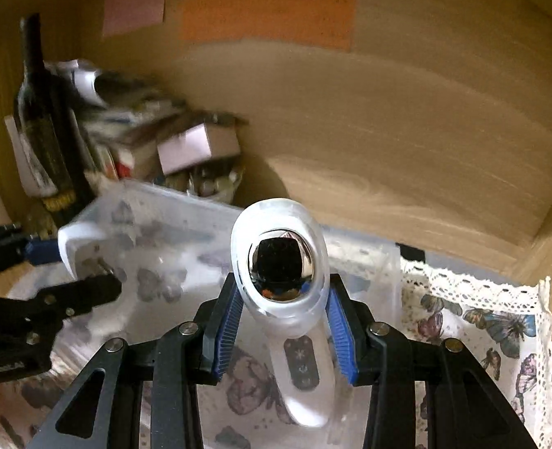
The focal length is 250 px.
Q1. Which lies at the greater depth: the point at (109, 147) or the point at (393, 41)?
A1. point at (109, 147)

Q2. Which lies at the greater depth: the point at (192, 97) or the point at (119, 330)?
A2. point at (192, 97)

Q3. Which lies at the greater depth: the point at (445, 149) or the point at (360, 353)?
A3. point at (445, 149)

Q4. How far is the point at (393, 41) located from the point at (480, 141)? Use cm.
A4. 13.9

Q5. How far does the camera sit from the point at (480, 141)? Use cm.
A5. 19.5

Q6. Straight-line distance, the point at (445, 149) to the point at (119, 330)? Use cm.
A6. 36.5

